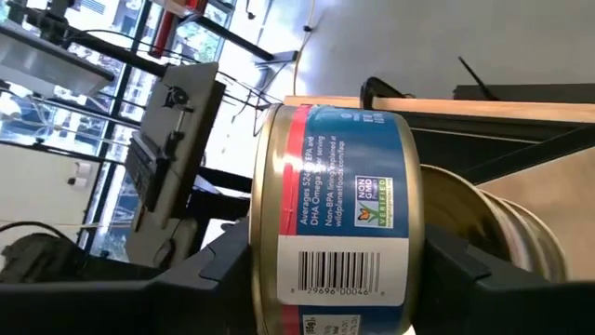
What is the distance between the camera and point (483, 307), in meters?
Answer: I'd estimate 0.057 m.
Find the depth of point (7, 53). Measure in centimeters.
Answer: Approximately 60.1 cm.
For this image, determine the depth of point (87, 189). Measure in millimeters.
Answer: Maybe 2500 mm.
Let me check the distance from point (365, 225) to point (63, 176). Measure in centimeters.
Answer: Best guess: 301.4 cm.
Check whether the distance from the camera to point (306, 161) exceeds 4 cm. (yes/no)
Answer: Yes.
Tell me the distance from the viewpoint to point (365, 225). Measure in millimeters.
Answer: It's roughly 75 mm from the lens.
